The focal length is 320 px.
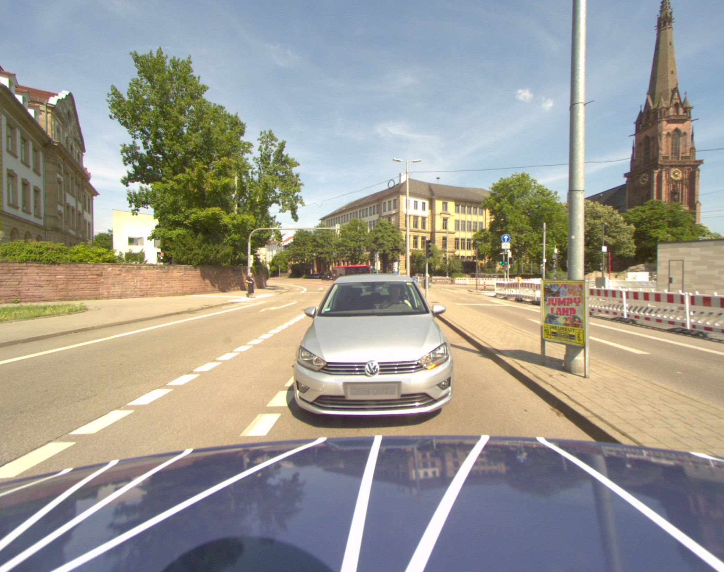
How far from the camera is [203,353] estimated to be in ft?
24.4

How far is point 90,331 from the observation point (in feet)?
34.0

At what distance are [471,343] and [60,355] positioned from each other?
938cm

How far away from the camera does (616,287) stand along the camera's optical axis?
60.0 feet

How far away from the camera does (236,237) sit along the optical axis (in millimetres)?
26866

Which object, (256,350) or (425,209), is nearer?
(256,350)

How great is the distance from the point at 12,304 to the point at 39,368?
1582 centimetres

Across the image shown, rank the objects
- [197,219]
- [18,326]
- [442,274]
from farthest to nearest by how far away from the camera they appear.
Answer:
1. [442,274]
2. [197,219]
3. [18,326]

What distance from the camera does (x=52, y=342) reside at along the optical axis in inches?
360

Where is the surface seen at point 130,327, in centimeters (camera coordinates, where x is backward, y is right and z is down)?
(-1152, -800, 144)

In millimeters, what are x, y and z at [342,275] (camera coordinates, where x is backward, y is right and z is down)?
(-55099, -3105, -1789)

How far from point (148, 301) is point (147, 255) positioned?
63759mm

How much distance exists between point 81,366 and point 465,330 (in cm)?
852

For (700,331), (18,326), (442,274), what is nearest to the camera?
(700,331)

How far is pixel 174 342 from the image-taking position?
343 inches

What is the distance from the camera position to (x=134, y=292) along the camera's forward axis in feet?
71.0

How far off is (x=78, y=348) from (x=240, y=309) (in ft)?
28.9

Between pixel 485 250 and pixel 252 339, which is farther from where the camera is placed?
pixel 485 250

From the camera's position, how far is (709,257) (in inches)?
445

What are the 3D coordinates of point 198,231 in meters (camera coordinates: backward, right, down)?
(-28.35, -14.14, -4.76)

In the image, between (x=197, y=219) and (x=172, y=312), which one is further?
(x=197, y=219)

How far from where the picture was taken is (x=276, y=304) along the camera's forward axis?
757 inches

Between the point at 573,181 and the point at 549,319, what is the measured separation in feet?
6.15
